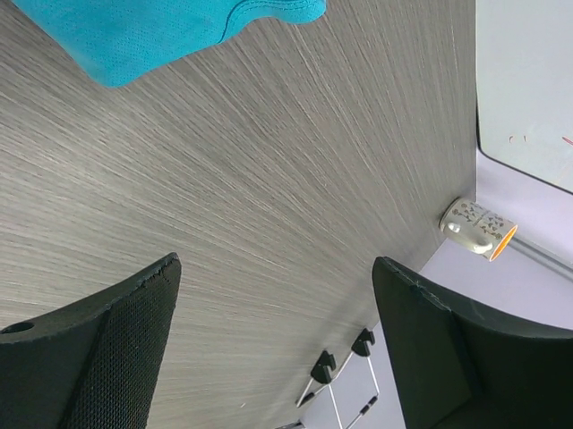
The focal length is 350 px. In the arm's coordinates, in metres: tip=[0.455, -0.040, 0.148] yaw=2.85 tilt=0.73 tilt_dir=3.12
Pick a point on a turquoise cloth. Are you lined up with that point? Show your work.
Turquoise cloth: pixel (118, 39)
Spot straight below the gripper: (146, 146)
Offset right in the picture ≈ -0.006 m
Offset up in the picture ≈ 0.068 m
Picture right, in the arm's axes = (cos(yaw), sin(yaw)) = (cos(2.85), sin(2.85)) = (-0.958, 0.287)
Picture up, in the arm's axes = (-sin(yaw), cos(yaw)) = (-0.287, -0.958)
Move = offset right × picture right + offset up × picture up = -0.006 × (-0.958, 0.287) + 0.068 × (-0.287, -0.958) = (-0.014, -0.067) m
Goal = tip + move = (0.455, -0.040) + (-0.014, -0.067) = (0.441, -0.107) m
Length of the move = √((-0.014)² + (-0.067)²) = 0.068 m
Lined up (within 0.02 m)? 0.068 ≥ 0.02, so no
